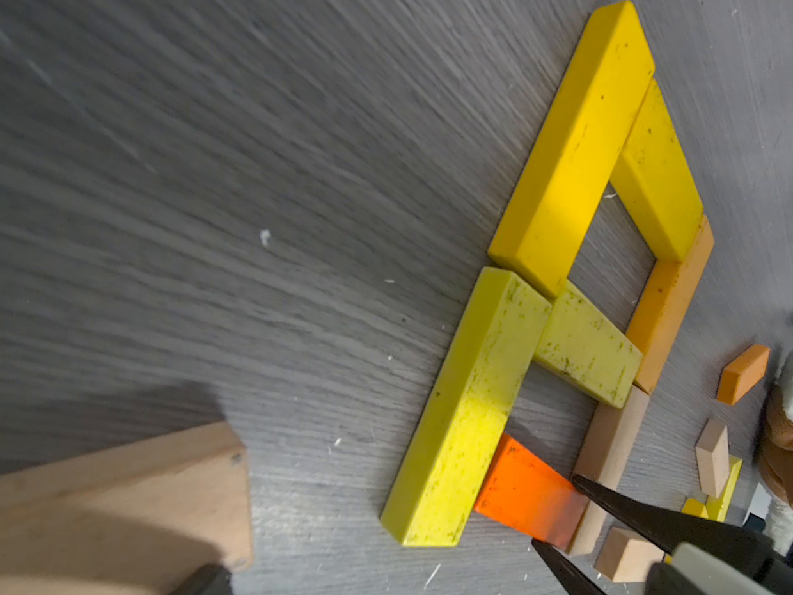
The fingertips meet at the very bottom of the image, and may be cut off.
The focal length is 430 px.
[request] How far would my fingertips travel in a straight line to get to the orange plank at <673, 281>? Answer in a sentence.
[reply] Right now, the orange plank at <673, 281> is 19.9 cm from the gripper tips.
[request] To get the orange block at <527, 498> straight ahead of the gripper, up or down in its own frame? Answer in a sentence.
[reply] In the gripper frame, the vertical direction toward the orange block at <527, 498> is down.
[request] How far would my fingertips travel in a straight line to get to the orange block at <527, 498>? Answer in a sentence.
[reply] Right now, the orange block at <527, 498> is 8.9 cm from the gripper tips.
